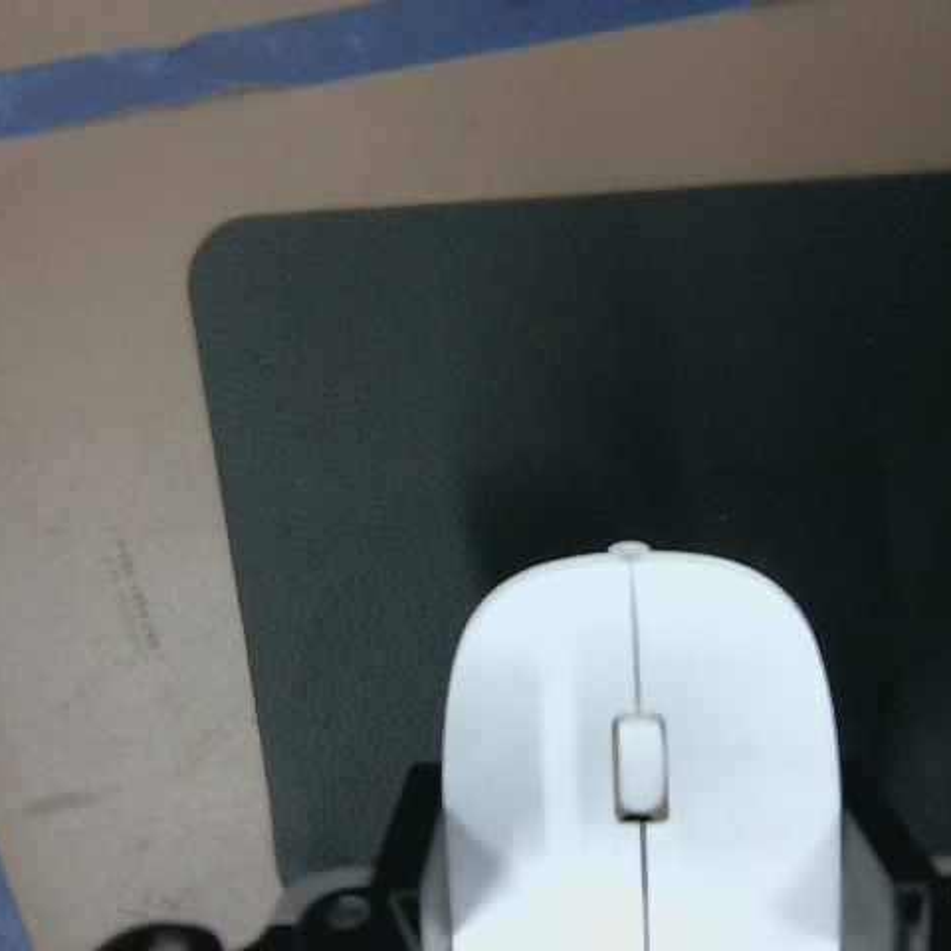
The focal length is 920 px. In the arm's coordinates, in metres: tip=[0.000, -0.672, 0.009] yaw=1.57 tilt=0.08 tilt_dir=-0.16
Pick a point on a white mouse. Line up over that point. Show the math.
White mouse: at (642, 797)
Going straight down, the gripper lands at: (634, 813)
Offset right in the image ~ 0.000 m
Offset up in the image ~ 0.020 m
Image right, in the arm's axes = (cos(yaw), sin(yaw)) = (cos(1.57), sin(1.57)) = (0.001, 1.000)
Image up, in the arm's axes = (-sin(yaw), cos(yaw)) = (-1.000, 0.001)
Move = offset right * image right + offset up * image up = 0.000 * (0.001, 1.000) + 0.020 * (-1.000, 0.001) = (-0.020, 0.000) m
New position = tip + move = (0.000, -0.672) + (-0.020, 0.000) = (-0.020, -0.672) m
Length of the move = sqrt((-0.020)**2 + 0.000**2) = 0.02000 m
Lined up to begin with (within 0.02 m)? 0.02000 >= 0.02, so no
